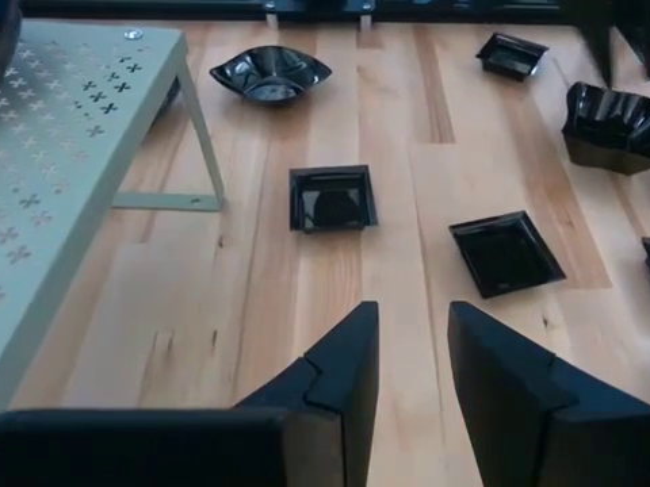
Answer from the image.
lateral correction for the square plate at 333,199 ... left
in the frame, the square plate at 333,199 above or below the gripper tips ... above
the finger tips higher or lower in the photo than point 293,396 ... higher
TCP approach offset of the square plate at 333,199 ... 23 cm
